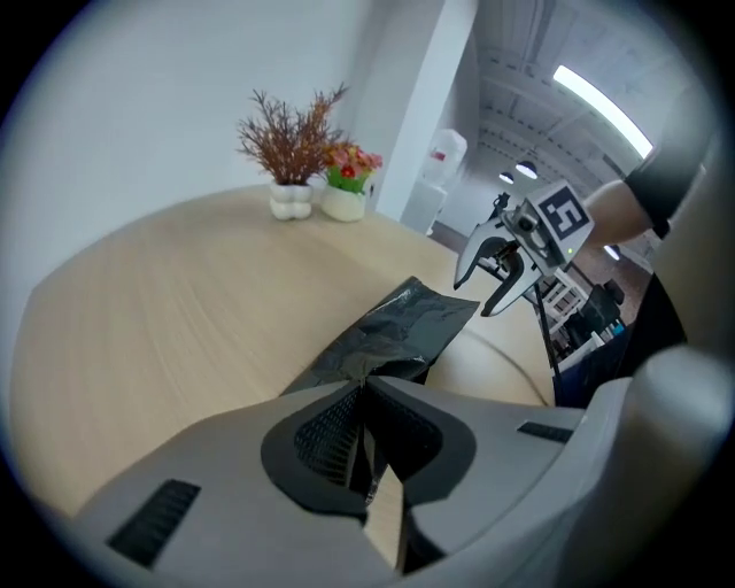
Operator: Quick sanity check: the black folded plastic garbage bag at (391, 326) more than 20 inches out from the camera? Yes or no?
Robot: No
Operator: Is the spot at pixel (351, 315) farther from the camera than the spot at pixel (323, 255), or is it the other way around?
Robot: The spot at pixel (323, 255)
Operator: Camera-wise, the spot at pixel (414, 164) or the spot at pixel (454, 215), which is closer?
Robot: The spot at pixel (414, 164)
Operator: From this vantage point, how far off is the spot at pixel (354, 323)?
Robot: 8.9 inches
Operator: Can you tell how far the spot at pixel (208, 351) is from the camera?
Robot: 6.0 inches
